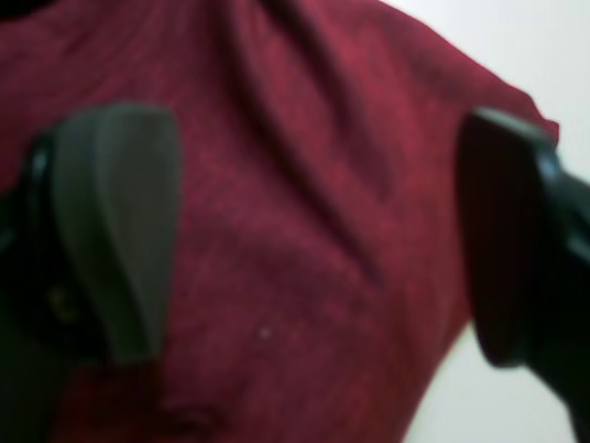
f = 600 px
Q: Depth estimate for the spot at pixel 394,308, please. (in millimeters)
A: Looks like 162mm.
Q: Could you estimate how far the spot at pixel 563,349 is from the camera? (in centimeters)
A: Around 7.9cm.
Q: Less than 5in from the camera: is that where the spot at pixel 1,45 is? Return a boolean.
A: False
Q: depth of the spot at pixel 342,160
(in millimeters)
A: It's 174mm away.
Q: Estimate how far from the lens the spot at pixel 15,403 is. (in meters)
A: 0.079m or so.
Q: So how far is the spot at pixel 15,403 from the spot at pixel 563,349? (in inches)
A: Close to 2.8in.
